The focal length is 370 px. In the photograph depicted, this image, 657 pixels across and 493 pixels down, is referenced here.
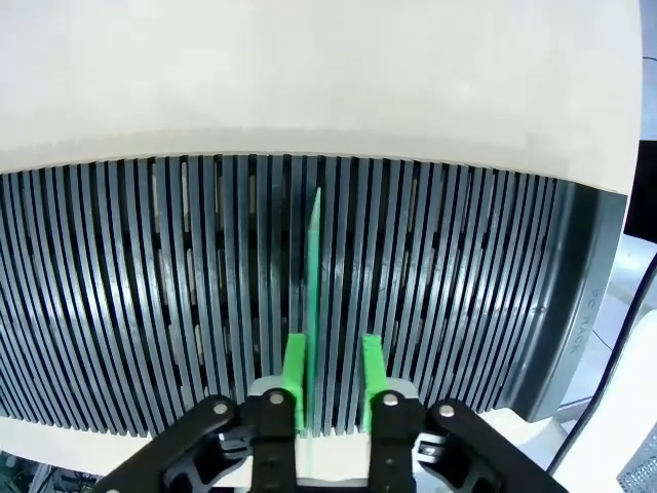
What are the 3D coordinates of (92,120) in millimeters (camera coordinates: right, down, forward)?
(-123, -71, 155)

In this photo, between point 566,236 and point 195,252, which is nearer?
point 195,252

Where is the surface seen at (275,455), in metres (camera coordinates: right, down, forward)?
(-0.013, 0.049, 0.080)

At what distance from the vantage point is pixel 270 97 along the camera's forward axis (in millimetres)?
169

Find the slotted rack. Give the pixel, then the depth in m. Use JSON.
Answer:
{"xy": [155, 278], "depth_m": 0.171}

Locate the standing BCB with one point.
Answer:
(313, 267)

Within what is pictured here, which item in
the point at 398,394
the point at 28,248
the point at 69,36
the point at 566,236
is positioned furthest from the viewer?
the point at 566,236

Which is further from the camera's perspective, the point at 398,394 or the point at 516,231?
the point at 516,231

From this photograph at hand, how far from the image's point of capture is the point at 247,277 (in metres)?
0.179

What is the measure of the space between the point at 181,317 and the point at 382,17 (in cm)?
19.1

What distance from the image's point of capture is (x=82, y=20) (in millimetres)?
133

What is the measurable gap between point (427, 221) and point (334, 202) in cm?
5.1

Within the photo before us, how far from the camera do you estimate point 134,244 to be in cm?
16.3

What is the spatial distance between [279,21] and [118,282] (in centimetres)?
15.7

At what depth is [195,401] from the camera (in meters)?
0.203

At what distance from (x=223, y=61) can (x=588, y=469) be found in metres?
0.716

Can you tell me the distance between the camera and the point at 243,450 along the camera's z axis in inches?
3.79

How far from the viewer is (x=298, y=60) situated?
0.165 meters

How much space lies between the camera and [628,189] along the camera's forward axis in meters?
0.230
